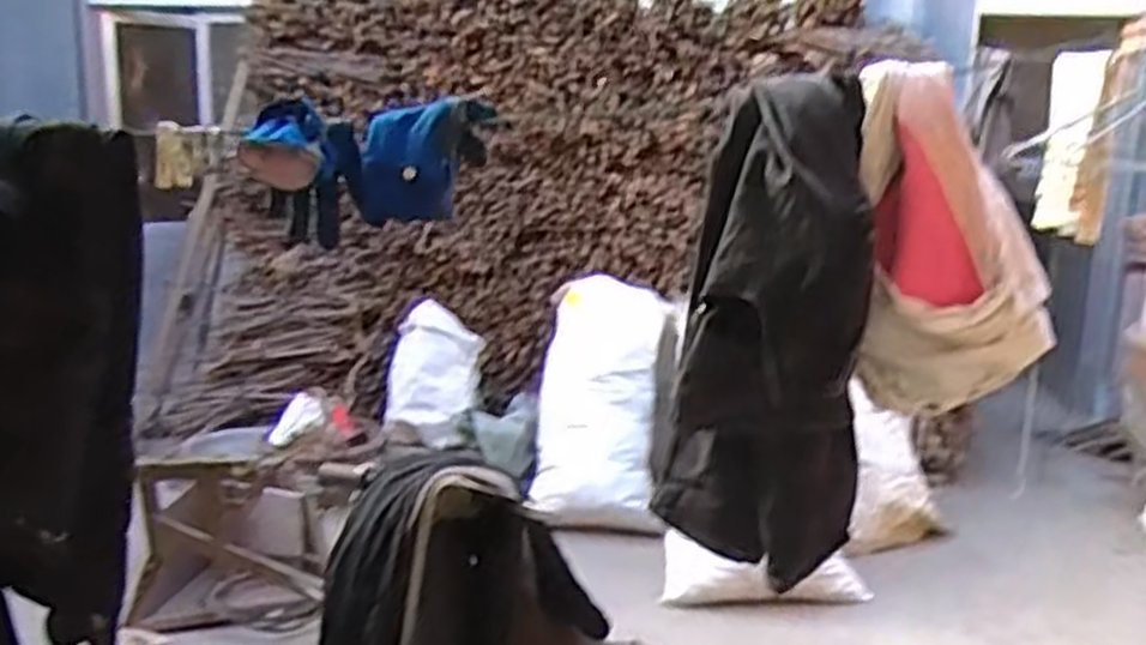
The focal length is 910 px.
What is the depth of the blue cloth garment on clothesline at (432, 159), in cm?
102.9
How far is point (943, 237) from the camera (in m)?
0.87
